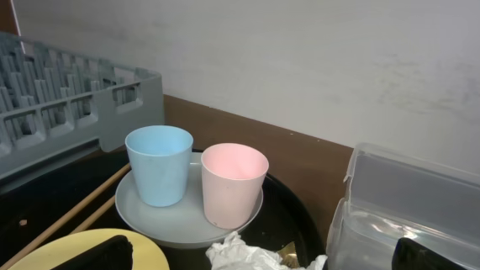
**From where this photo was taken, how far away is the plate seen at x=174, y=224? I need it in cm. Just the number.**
32.9

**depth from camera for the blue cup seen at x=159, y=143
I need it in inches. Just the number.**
13.9

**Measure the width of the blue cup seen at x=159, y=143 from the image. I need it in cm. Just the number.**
6.4

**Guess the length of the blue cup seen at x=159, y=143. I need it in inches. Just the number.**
4.1

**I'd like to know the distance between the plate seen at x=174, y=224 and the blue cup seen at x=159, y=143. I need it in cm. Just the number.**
10.5

